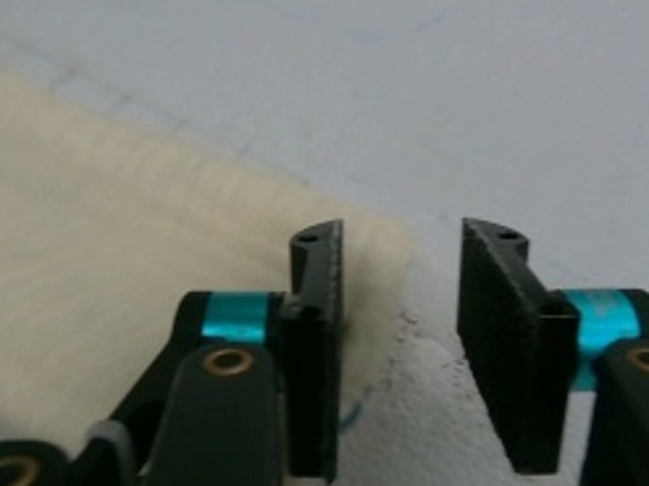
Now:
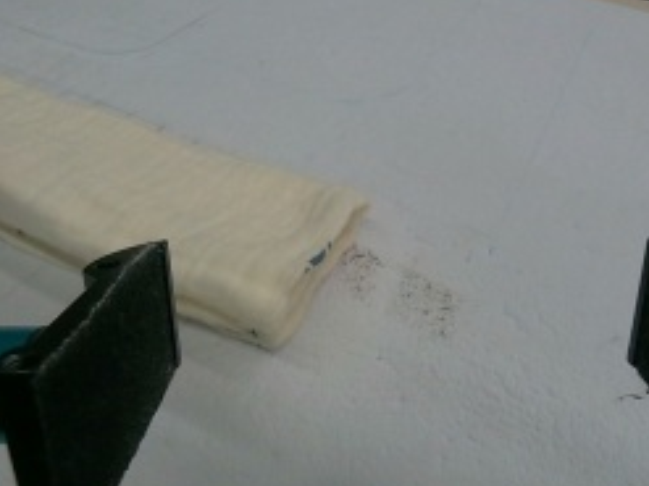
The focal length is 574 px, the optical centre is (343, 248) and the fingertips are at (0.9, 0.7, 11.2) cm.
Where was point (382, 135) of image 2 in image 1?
[416, 95]
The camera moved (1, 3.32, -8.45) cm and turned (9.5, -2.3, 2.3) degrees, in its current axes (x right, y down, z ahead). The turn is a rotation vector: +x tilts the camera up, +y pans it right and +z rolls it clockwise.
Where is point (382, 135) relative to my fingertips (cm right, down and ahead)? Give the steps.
Same point in image 1: (416, 95)
Lens distortion: small
Without the rotation = (416, 95) rotated by (-9.5, 2.3, -2.3) degrees = (433, 190)
Parallax in y = 190 - 135 = 55 px
Pixels from centre = 190 - 248 = -58 px
Depth = (focal length * move down - pixels from centre * move ahead) / parallax = (574 * 3.32 - (-58) * (-8.45)) / 55 = (1905.68 - 490.1) / 55 = 1415.58 / 55 = 25.7 cm
Right of the camera = (x - centre x) * depth / focal length = (382 - 343) * 25.7 / 574 = 1.7 cm
Down from the camera = (y - centre y) * depth / focal length = (135 - 248) * 25.7 / 574 = -5.1 cm
From the fingertips = (right, down, depth) - fingertips = (1.7, -5.1, 25.7) - (0.9, 0.7, 11.2) = (0.8, -5.8, 14.5) cm
Between the fingers? no
